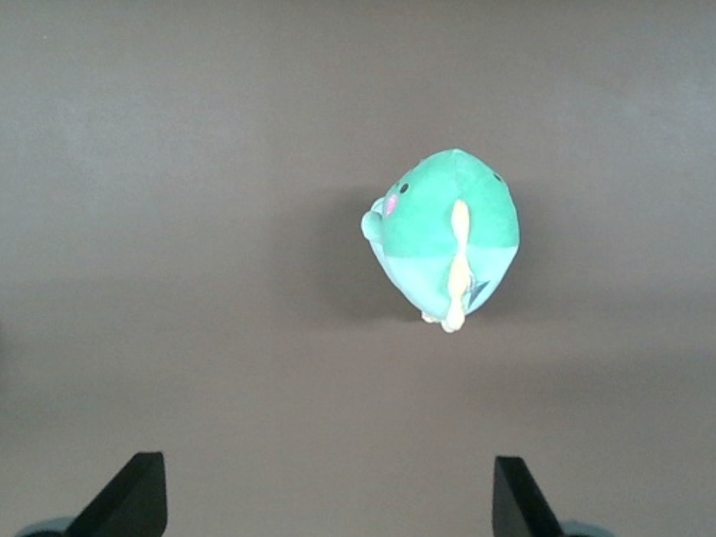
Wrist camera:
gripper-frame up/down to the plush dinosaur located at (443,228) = up by 59 millimeters
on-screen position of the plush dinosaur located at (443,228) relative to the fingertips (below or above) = above
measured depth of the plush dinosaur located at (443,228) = 388 millimeters
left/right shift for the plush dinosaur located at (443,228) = right by 63 millimeters
